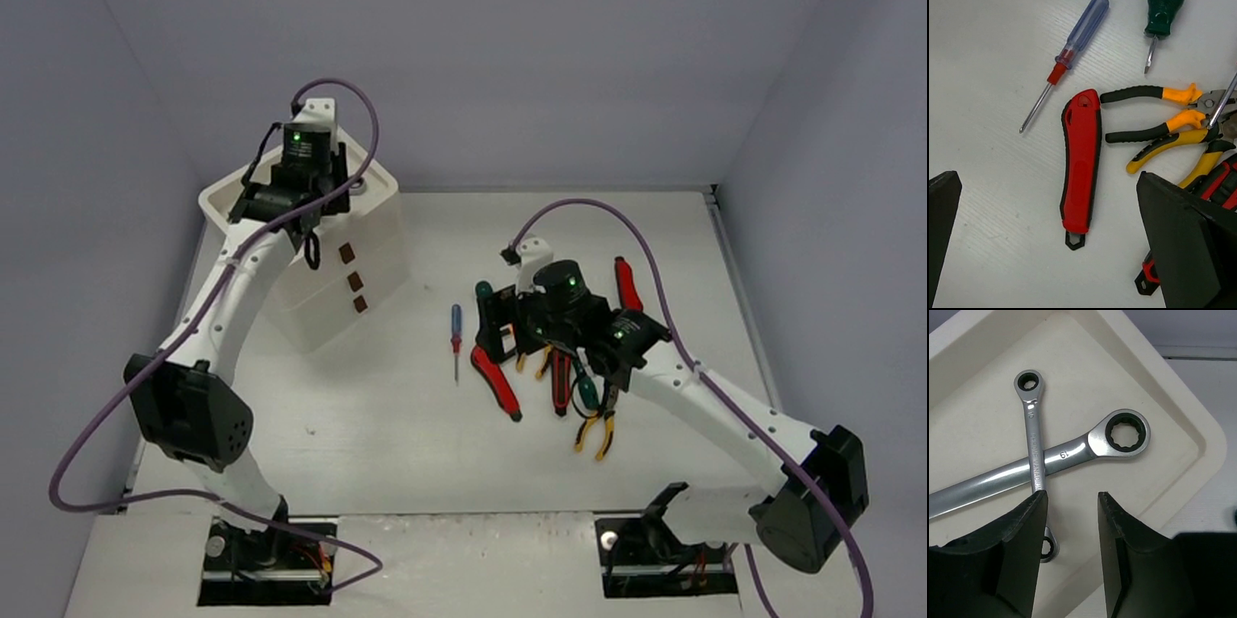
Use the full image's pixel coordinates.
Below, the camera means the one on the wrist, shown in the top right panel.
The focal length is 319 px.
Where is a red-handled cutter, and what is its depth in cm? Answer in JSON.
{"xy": [1081, 162], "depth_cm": 30.8}
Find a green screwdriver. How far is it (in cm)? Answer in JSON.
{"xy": [1163, 1], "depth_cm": 29.4}
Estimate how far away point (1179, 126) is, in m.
0.299
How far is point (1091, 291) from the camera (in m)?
0.316
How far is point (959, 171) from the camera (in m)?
0.351
